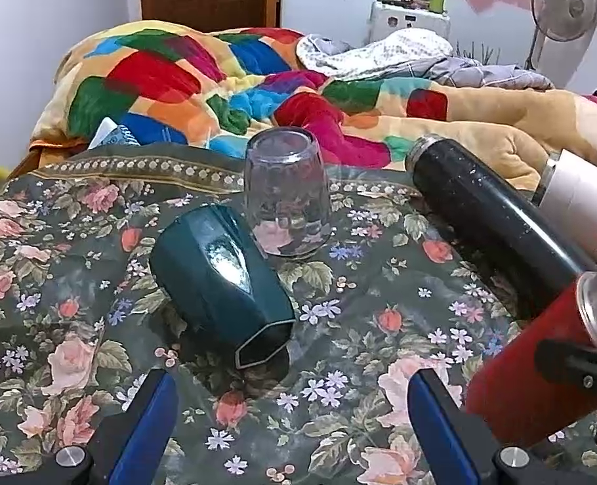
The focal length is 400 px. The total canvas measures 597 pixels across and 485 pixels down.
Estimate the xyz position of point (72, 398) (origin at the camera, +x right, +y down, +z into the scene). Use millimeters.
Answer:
(-159, 107, 235)

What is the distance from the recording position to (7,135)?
1.216 metres

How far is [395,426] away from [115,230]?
28.7 cm

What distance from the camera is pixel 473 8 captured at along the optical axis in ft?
5.645

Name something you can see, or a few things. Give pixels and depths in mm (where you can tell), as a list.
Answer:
- inverted glass (287, 191)
- green cup (221, 283): 214 mm

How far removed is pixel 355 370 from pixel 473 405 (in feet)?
0.248

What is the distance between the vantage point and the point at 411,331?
10.13 inches

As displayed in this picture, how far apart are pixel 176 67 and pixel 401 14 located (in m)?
1.283

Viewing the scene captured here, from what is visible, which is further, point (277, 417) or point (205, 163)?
point (205, 163)

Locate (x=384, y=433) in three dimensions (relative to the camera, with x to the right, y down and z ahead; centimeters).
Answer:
(4.8, 10.6, 20.4)

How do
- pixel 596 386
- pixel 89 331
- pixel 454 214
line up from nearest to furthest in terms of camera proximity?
pixel 596 386, pixel 89 331, pixel 454 214

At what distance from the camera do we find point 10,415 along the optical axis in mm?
232

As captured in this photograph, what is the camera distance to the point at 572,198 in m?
0.292

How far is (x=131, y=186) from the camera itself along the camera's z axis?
20.01 inches

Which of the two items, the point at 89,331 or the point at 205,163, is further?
the point at 205,163

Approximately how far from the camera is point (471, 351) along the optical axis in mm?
246

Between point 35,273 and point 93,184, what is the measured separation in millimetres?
232

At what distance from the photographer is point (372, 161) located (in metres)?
0.598
